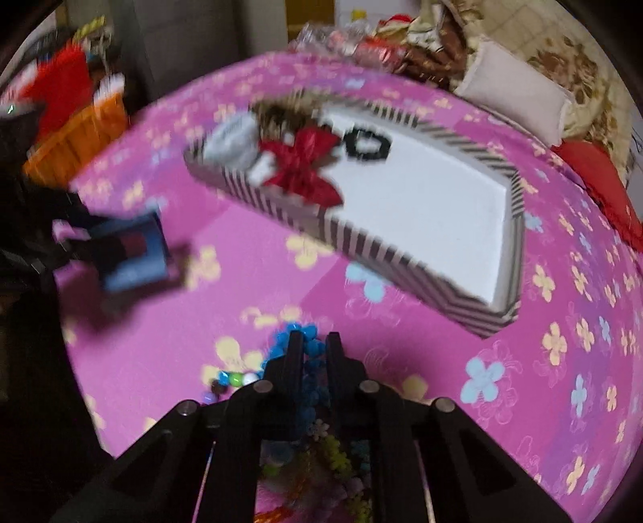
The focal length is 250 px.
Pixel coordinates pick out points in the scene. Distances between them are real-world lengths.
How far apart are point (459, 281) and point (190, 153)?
0.289 m

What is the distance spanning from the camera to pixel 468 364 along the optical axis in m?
0.136

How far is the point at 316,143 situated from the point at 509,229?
0.695 feet

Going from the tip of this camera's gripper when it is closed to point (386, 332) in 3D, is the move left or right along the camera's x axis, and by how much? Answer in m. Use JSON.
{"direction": "right", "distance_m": 0.049}

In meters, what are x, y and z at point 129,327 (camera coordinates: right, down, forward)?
(-0.149, 0.043, 0.159)

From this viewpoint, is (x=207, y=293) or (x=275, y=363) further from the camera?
(x=207, y=293)

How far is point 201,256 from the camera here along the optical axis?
0.626 ft

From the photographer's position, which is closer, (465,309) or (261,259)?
(465,309)

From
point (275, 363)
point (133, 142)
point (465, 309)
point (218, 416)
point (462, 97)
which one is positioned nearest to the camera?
point (218, 416)

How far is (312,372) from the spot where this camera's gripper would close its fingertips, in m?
0.016

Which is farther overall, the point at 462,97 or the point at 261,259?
the point at 462,97

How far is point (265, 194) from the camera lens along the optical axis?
0.180m

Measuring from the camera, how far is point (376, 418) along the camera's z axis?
0.062m

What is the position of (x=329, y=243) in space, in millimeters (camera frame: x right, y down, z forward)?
(14, -23, 180)

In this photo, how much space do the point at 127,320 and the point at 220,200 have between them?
14.4 centimetres

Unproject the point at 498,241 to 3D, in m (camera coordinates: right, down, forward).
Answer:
(0.183, -0.033, 0.186)

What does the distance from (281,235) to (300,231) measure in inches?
0.63

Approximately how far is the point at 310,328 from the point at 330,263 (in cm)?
5.9

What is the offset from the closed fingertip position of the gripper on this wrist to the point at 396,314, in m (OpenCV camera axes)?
(0.058, -0.010, 0.030)

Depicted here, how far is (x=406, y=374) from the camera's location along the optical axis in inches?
5.42

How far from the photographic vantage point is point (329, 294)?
0.169 metres

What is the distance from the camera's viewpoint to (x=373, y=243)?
146mm

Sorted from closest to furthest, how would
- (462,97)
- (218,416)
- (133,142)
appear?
(218,416) < (133,142) < (462,97)

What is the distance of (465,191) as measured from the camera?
0.221 meters

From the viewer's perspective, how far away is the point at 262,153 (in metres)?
0.258

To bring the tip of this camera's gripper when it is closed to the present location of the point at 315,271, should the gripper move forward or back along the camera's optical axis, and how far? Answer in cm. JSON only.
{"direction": "forward", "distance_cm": 4.9}

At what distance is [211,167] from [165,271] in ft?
0.350
